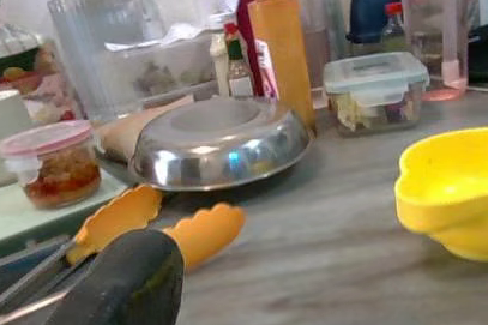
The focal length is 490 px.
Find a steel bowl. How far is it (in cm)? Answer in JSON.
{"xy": [218, 142], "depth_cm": 41.6}
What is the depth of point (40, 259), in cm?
36.1
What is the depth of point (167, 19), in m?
0.791
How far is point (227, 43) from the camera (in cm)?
60.3
